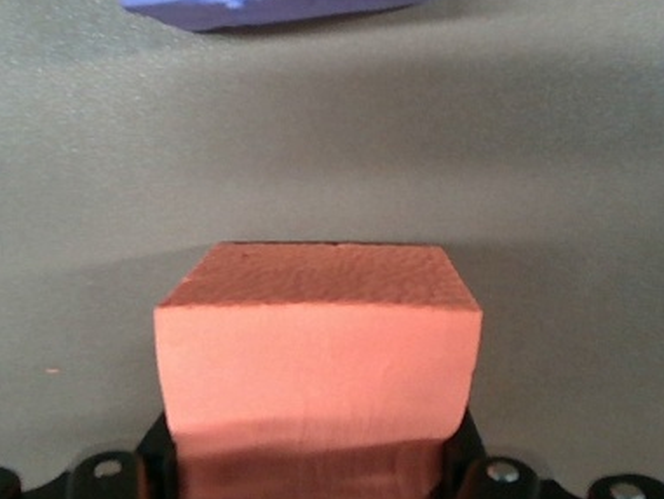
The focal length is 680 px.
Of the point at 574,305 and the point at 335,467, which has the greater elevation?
point at 335,467
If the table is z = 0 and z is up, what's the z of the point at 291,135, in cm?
0.0
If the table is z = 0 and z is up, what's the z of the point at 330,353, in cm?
6.0
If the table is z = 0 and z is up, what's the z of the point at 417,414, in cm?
5.8
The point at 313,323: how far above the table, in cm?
6.0
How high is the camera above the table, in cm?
17.7
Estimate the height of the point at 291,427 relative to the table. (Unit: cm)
5.8
